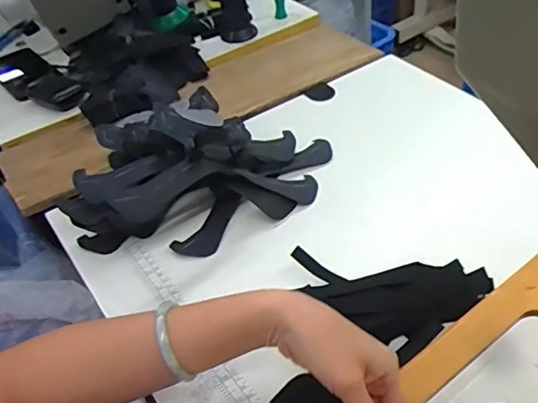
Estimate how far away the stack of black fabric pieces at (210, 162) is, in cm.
54.3
